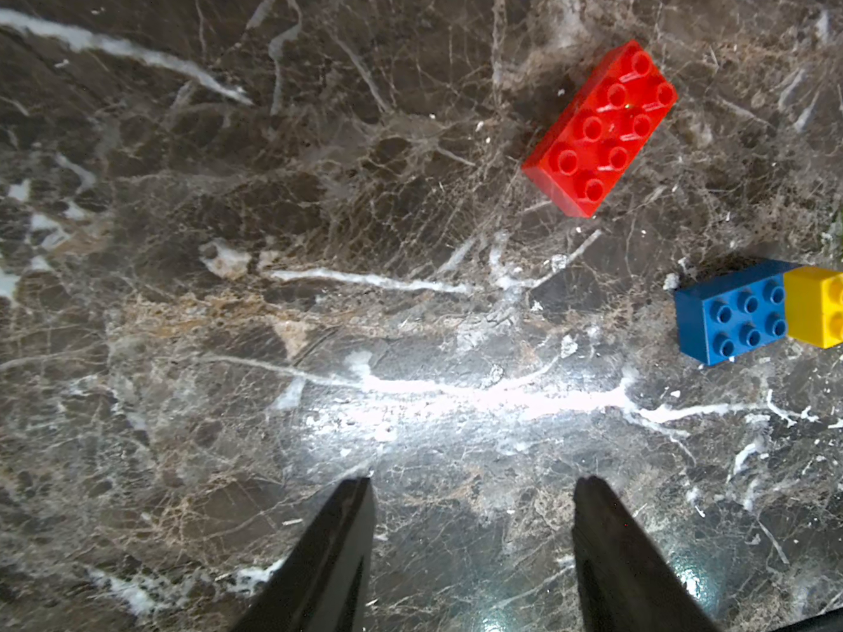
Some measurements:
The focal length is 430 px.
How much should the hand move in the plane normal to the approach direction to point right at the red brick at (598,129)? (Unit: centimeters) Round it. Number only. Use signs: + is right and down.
(+5, -5)
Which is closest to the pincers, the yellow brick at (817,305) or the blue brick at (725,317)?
blue brick
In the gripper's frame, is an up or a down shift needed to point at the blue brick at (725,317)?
down
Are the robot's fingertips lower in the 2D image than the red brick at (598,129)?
yes
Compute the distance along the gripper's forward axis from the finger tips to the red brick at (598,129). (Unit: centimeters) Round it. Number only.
11
